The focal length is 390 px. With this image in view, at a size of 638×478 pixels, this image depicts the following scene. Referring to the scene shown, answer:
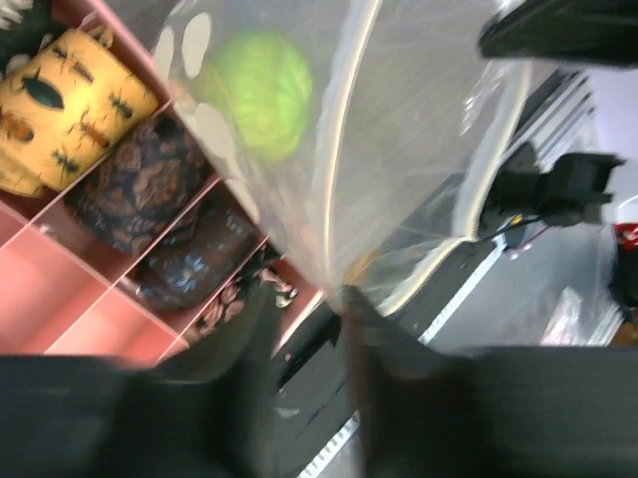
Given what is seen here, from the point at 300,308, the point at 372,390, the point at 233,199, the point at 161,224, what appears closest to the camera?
the point at 372,390

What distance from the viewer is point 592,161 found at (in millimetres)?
466

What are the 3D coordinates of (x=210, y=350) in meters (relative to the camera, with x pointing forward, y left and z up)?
(0.082, 0.023, -0.023)

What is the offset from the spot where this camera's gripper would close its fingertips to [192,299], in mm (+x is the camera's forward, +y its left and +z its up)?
(125, 86, -23)

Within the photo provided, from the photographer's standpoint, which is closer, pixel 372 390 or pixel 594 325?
pixel 372 390

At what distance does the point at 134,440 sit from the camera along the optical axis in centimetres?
3.5

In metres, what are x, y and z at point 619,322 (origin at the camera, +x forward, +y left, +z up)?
(0.888, -0.688, -0.186)

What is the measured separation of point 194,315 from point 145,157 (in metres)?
0.119

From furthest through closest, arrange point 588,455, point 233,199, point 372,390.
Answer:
point 233,199, point 372,390, point 588,455

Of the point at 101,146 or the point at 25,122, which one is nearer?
the point at 25,122

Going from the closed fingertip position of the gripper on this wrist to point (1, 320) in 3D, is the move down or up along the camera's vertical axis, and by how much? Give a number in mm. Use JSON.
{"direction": "down", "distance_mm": 37}

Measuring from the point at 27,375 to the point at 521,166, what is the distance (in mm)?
670

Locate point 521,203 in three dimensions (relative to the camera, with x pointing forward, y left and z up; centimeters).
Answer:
(53.5, -27.7, 5.2)

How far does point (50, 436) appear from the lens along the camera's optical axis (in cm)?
3.0

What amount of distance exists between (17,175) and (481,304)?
0.579 meters

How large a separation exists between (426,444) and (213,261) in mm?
238

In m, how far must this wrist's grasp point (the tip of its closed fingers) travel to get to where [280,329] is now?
0.024

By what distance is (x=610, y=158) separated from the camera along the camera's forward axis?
1.503 ft

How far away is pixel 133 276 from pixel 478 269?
1.563ft

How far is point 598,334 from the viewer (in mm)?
838

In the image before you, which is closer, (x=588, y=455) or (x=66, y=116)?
(x=588, y=455)

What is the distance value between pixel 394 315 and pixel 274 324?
1.315 feet

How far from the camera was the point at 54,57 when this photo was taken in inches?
7.90

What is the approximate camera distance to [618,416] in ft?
0.103

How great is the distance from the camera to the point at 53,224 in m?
0.233

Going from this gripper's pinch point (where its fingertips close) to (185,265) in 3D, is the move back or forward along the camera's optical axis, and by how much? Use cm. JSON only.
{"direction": "forward", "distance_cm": 11.5}

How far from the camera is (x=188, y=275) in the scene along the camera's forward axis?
0.869ft
